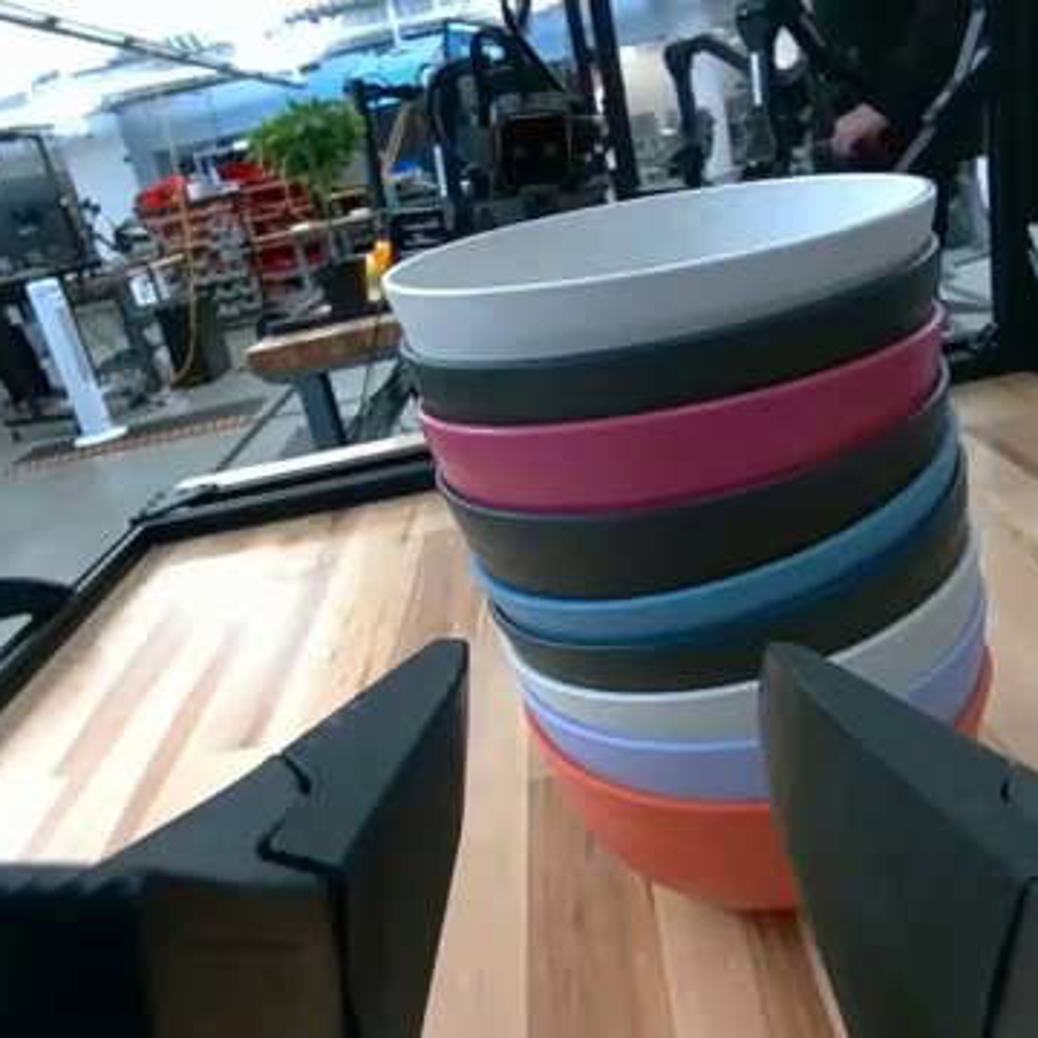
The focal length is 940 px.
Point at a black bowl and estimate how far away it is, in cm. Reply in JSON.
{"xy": [650, 376], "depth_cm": 20.3}
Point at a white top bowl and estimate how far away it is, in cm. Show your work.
Position in the image: (503, 307)
Endpoints: (395, 315), (929, 220)
Size in the image = sqrt((929 - 395)**2 + (315 - 220)**2) = 542 px
Real size ~ 12.7 cm
Distance = focal length * real size / size in the image = 940 * 12.7 / 542 = 22.0 cm
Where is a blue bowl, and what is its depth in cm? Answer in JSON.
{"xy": [586, 621], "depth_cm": 24.2}
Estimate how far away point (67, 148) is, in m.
5.12
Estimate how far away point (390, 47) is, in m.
5.04
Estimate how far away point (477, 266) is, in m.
0.31
